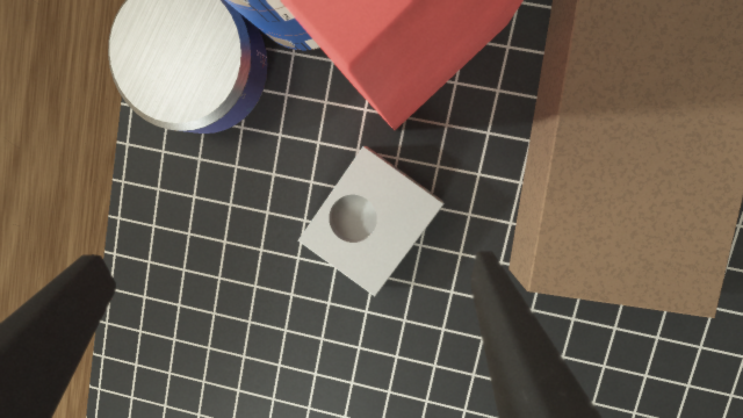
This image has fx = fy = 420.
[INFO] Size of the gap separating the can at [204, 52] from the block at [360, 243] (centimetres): 7.2
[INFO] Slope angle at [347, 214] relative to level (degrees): 0
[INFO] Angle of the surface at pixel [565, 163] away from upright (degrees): 90
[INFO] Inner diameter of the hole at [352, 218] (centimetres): 2.9
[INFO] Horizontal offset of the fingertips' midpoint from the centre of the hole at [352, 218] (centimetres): 0.7
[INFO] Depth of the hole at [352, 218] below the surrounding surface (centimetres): 0.9
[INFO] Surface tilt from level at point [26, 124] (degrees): 90
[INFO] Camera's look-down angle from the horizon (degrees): 81
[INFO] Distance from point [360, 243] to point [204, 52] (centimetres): 13.7
